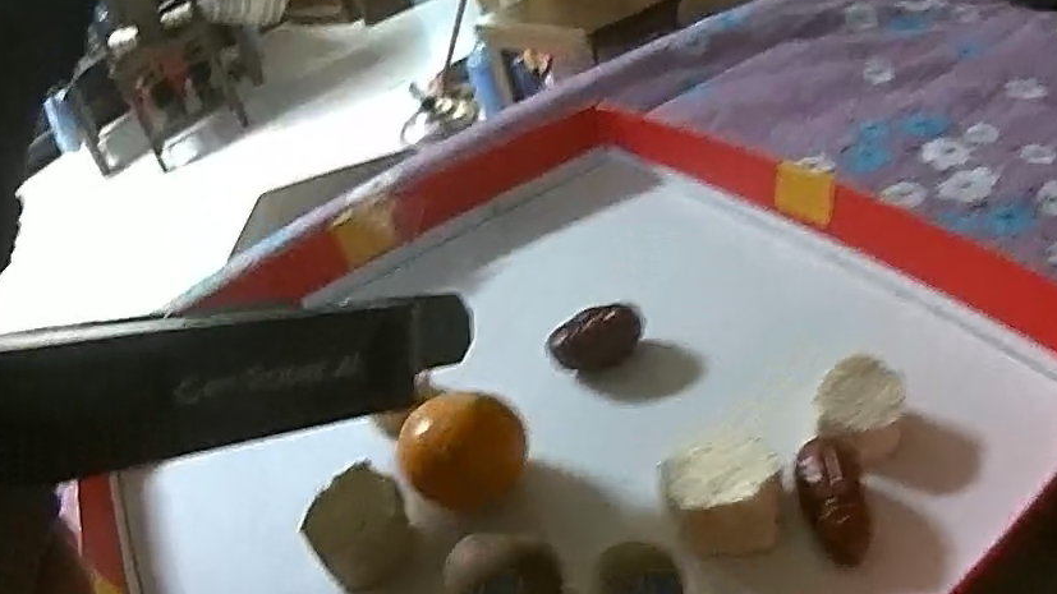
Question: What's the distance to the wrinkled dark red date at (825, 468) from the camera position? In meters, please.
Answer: 0.18 meters

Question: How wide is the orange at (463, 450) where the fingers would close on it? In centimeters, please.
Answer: 3 centimeters

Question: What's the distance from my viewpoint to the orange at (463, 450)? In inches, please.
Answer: 8 inches

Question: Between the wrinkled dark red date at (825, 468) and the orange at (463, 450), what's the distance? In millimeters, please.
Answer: 87 millimeters

